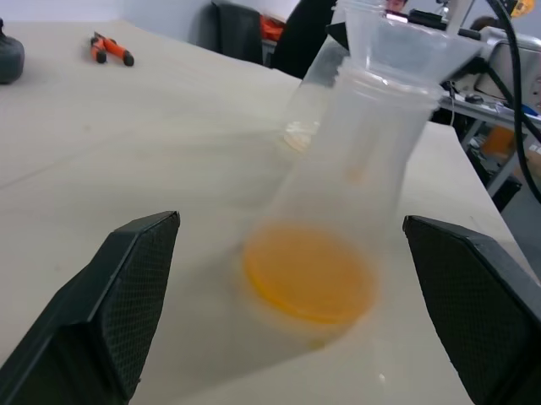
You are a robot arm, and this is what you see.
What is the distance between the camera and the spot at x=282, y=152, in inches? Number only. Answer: 16
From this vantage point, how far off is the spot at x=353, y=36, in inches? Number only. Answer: 5
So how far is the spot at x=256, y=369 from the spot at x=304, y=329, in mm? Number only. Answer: 39
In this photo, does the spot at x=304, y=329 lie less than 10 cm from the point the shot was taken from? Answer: no
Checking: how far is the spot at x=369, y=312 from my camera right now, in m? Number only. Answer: 0.21
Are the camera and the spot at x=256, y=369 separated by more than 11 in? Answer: no
